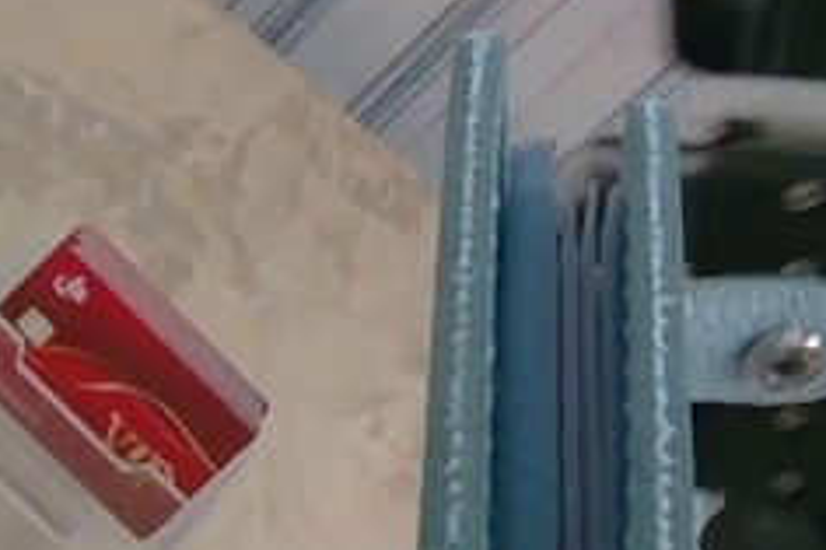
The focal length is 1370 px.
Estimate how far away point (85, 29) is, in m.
0.65
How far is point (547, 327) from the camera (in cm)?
7.7
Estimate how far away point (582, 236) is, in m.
0.08
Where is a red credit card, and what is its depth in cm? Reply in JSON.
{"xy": [85, 352], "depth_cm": 43.7}
